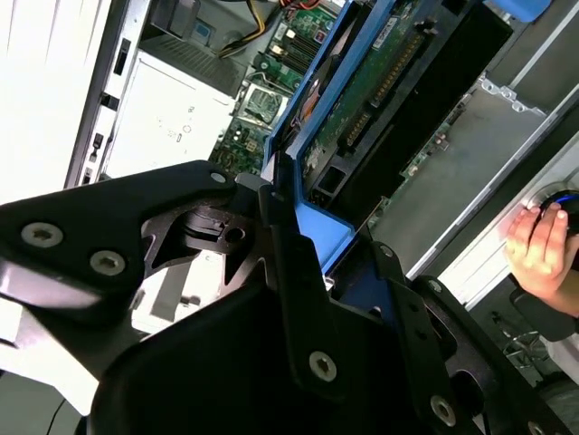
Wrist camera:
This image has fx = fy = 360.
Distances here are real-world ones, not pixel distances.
[INFO] measured distance the spot at x=334, y=416 to the spot at x=507, y=309: 210.5 cm.
[INFO] camera range to the spot at x=507, y=309: 179.9 cm.
[INFO] the spot at x=334, y=416 depth: 6.4 cm.
[INFO] viewer distance to the spot at x=527, y=237: 50.8 cm.
